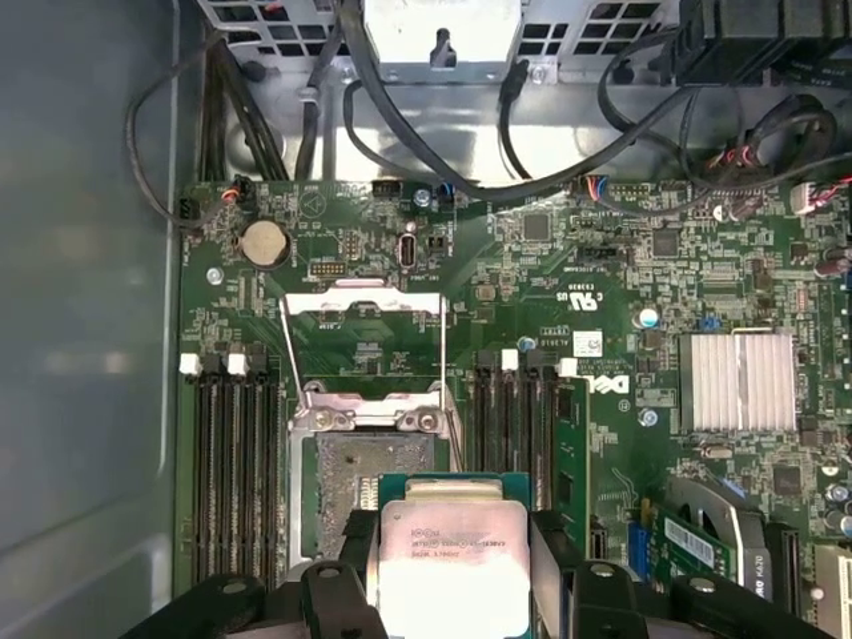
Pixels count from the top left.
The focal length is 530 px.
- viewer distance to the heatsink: 225 millimetres
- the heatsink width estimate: 48 millimetres
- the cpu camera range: 149 millimetres
